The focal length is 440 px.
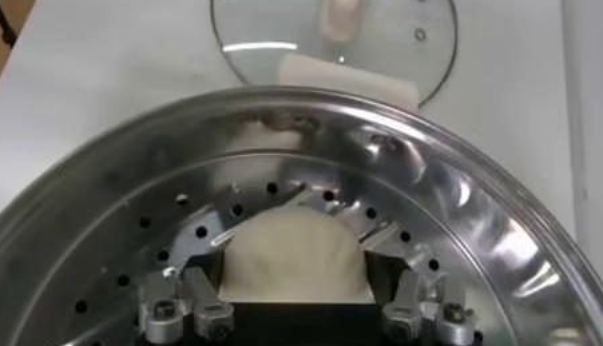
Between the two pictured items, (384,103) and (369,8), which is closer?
(384,103)

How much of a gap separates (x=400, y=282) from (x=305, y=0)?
0.39m

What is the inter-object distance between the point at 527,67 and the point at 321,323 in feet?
1.58

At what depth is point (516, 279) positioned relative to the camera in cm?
23.7

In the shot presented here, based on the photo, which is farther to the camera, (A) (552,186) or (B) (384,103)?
(A) (552,186)

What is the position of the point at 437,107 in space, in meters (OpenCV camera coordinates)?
(0.148, -0.072, 0.485)

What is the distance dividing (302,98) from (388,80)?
0.06 meters

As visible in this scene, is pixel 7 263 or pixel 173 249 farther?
pixel 173 249

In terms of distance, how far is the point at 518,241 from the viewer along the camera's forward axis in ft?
0.73

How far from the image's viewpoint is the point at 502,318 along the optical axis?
0.26 metres

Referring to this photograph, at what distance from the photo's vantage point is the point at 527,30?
54.2cm

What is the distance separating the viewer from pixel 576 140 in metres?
0.50

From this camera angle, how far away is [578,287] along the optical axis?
0.21 meters

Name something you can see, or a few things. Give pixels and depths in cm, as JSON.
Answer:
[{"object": "baozi", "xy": [293, 254], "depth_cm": 23.9}]

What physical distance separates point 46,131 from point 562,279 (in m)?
0.42

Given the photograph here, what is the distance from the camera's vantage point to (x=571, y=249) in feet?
0.69

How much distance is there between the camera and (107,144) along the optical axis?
0.600 feet

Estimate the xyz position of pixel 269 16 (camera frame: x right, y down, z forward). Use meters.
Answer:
(-0.036, -0.172, 0.474)
